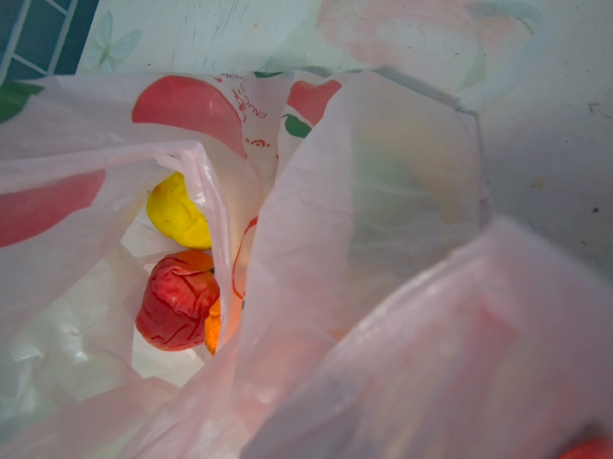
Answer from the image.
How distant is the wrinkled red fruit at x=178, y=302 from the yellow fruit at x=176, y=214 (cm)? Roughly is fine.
6 cm.
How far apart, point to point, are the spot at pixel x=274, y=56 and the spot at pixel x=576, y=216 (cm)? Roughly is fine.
28 cm.
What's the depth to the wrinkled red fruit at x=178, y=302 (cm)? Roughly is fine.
21 cm.
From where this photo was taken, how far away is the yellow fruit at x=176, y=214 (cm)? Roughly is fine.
21 cm.
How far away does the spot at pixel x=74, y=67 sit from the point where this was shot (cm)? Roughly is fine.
46 cm.
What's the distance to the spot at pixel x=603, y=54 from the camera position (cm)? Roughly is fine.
15 cm.
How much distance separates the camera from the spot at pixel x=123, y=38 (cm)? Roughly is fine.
40 cm.
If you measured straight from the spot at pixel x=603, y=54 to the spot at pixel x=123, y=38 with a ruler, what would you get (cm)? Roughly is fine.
53 cm.
